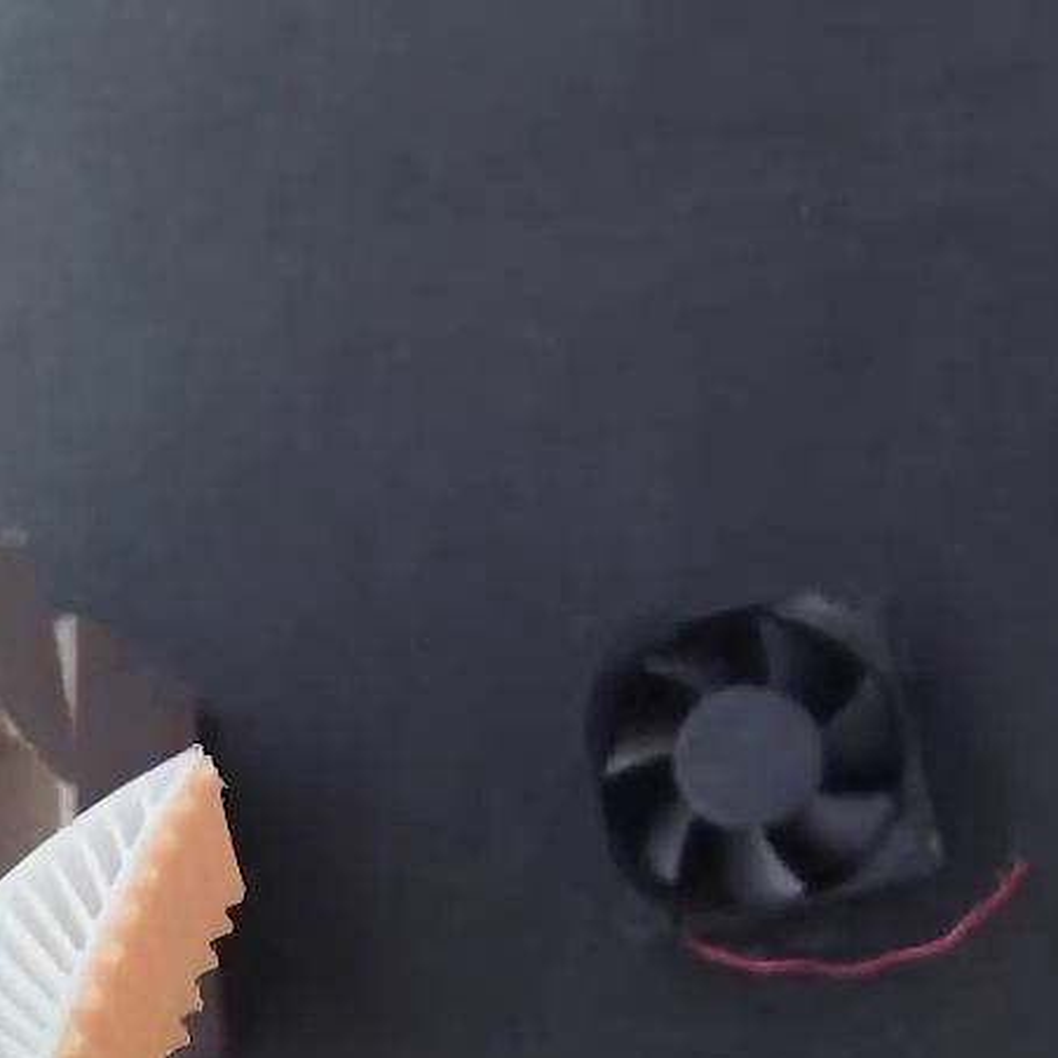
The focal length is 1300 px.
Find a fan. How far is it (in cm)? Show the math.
Location: (754, 749)
Edges: (600, 798), (910, 721)
Size in pixels = √((910 − 600)² + (798 − 721)²) = 319 px
Physical size ≈ 9.1 cm
Depth = focal length × physical size / size in pixels = 1300 × 9.1 / 319 = 37.1 cm
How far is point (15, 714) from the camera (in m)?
0.294
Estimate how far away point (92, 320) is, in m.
0.509
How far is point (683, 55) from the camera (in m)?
0.535
